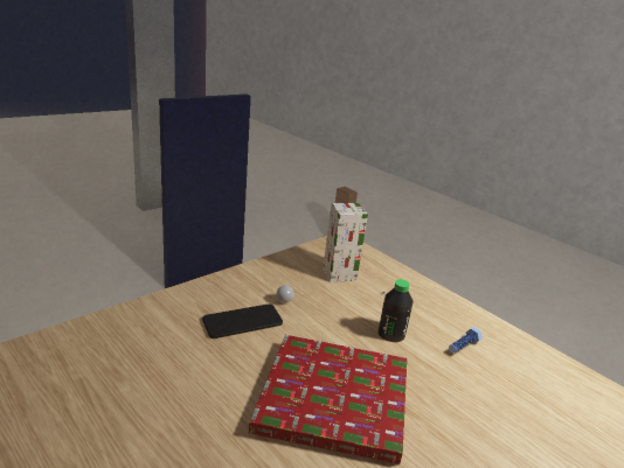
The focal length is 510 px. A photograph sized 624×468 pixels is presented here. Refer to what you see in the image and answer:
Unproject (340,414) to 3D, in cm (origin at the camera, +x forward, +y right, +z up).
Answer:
(83.9, 4.8, -30.2)

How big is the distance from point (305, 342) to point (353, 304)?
0.707ft

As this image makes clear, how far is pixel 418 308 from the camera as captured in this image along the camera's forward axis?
1185 mm

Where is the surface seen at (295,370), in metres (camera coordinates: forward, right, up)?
(0.925, -0.030, -0.250)

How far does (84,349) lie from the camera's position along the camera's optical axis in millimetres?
966

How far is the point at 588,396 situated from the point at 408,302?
0.40m

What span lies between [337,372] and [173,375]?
0.29 meters

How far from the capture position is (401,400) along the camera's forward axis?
2.882 feet

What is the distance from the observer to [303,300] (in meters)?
1.17

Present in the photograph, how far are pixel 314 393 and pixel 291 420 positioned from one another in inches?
2.85

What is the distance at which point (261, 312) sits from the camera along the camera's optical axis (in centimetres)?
110.3

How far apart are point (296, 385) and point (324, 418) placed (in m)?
0.09

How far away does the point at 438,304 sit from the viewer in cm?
121.1

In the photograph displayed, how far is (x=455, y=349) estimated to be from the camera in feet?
3.38

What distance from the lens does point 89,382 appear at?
89.5 cm

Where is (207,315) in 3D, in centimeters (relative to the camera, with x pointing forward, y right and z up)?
(107.5, -21.5, -17.2)

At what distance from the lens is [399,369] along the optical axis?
95.1 centimetres
